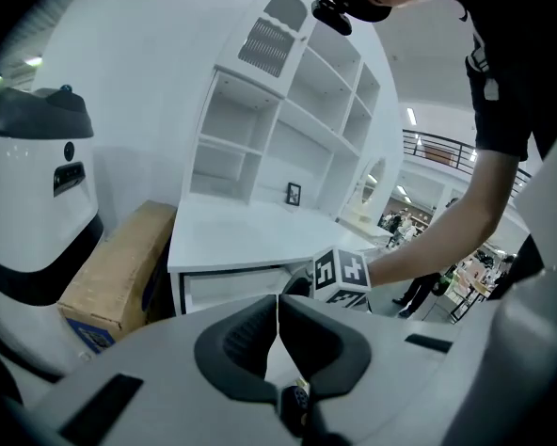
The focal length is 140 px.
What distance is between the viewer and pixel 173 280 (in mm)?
249

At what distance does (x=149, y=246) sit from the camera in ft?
1.098

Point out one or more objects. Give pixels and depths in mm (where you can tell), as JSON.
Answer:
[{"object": "blue label", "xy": [89, 333]}, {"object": "small framed card", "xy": [294, 194], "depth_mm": 1067}, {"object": "cardboard box", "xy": [118, 268]}]

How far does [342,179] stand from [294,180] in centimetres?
39.5

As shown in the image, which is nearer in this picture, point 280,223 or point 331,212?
point 280,223

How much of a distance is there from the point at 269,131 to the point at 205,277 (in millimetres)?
600

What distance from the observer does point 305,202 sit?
1191mm

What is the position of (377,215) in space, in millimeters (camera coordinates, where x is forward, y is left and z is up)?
(2180, -1720, 143)

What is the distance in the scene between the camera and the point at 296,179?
1046 mm

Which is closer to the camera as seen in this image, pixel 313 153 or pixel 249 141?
pixel 249 141

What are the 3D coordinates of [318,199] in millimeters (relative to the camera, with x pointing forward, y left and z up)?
(1242, -358, 216)

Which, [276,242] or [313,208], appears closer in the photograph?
[276,242]

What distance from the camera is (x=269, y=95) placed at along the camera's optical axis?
1.546ft

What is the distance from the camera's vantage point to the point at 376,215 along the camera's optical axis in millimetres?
2152

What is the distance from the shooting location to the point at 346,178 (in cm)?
103.2

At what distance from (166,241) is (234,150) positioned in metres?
0.578

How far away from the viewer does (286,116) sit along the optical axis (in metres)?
0.681

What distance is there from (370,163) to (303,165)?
3.488ft
